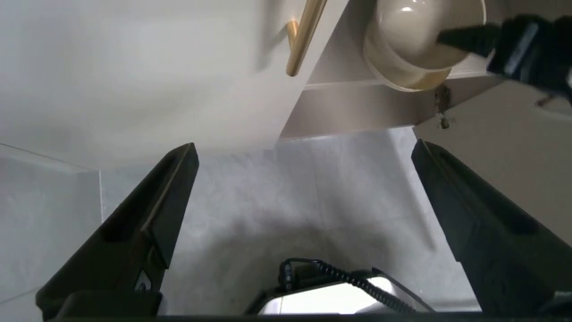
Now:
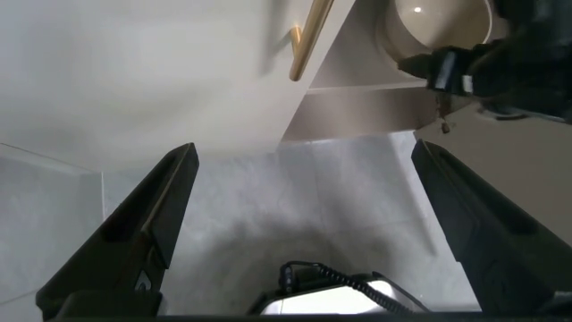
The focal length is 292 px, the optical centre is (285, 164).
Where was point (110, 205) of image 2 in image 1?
[109, 204]
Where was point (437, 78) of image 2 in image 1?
moved
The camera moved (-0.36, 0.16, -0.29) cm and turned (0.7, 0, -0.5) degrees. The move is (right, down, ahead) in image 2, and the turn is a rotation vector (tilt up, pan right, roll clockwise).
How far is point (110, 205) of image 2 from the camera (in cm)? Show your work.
Match in image 1: (109, 204)
Lens distortion: small
Corrected for the turn = (109, 204) rotated by (-0.7, 0, 0.5) degrees = (108, 206)
Parallax in x = 108 - 110 = -2 px, too small to triangulate
Estimated depth ≈ 69.9 cm
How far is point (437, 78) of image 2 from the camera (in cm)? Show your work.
Match in image 1: it moved, so can't triangulate
Estimated depth ≈ 31.8 cm
